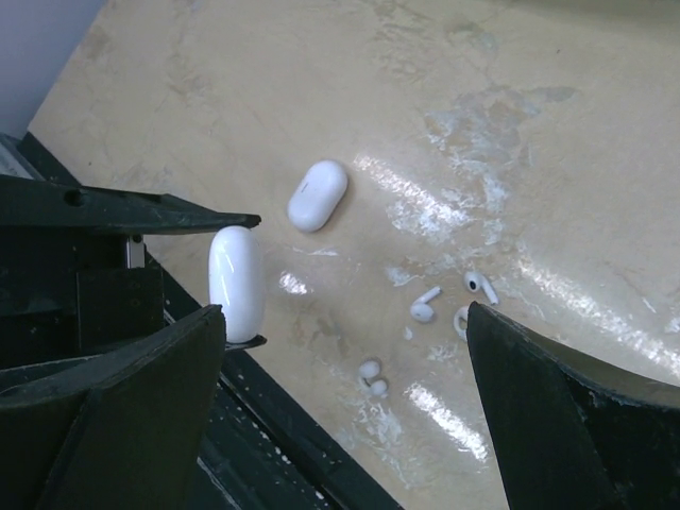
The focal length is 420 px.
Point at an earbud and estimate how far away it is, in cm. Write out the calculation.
Location: (475, 281)
Endpoints: (466, 273), (497, 303)
Apparent size = √((497 - 466)² + (303 - 273)²) = 43 px
True size ≈ 3.2 cm
Distance = focal length × true size / apparent size = 420 × 3.2 / 43 = 31.3 cm
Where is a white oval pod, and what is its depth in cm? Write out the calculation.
Location: (235, 262)
Endpoints: (234, 226), (239, 342)
Apparent size = √((239 - 234)² + (342 - 226)²) = 116 px
True size ≈ 5.1 cm
Distance = focal length × true size / apparent size = 420 × 5.1 / 116 = 18.5 cm
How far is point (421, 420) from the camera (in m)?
0.322
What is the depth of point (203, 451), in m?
0.380
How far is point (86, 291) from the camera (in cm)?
20.9
